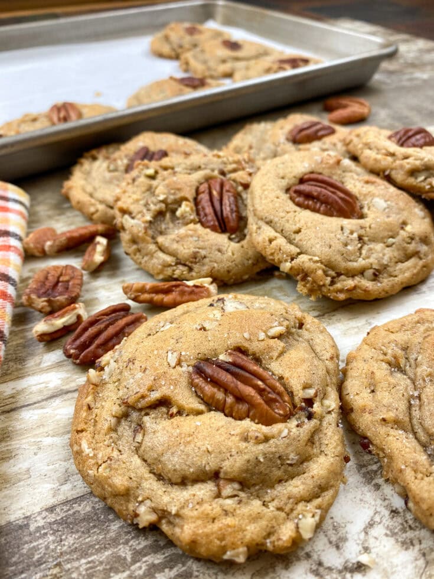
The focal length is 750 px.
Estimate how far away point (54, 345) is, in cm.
26.9
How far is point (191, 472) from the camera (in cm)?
20.9
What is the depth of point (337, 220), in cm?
27.5
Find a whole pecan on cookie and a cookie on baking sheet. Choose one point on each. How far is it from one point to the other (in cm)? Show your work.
Whole pecan on cookie: at (242, 389), depth: about 22.0 cm
Cookie on baking sheet: at (217, 426), depth: about 21.4 cm
Gap across the image: about 1.2 cm
Depth gap = 22.0 - 21.4 = 0.6 cm
Total distance = sqrt(gap across the image^2 + depth gap^2) = sqrt(1.2^2 + 0.6^2) = 1.3 cm
